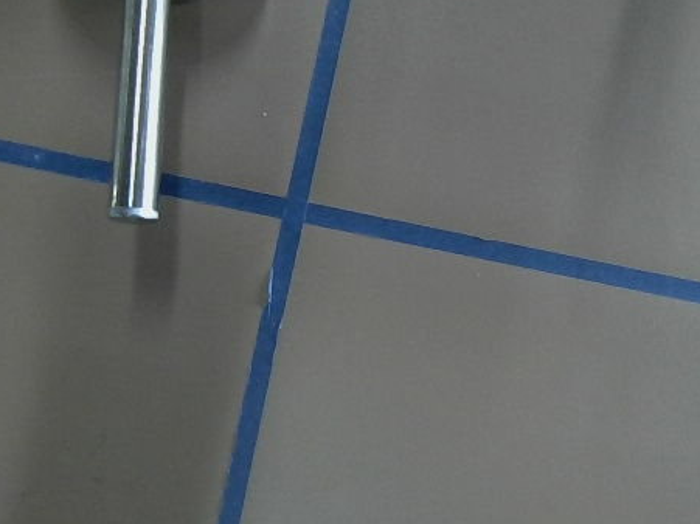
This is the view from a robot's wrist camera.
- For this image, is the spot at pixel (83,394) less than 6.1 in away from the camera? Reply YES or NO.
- NO
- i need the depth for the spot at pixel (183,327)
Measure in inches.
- 13.2 in
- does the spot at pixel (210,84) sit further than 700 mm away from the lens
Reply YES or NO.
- NO
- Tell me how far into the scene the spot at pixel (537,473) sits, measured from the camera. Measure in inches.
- 13.1 in
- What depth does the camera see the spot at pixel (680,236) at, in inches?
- 13.0 in
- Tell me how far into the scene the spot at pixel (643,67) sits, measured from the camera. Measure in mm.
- 329 mm
